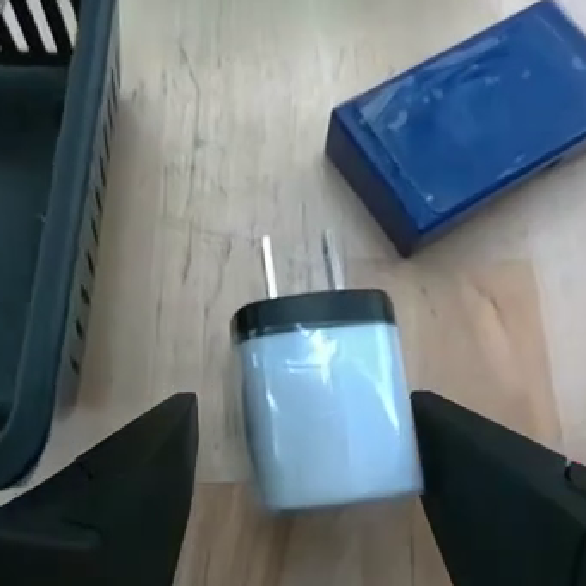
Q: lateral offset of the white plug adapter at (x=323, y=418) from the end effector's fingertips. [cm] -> right 0.1 cm
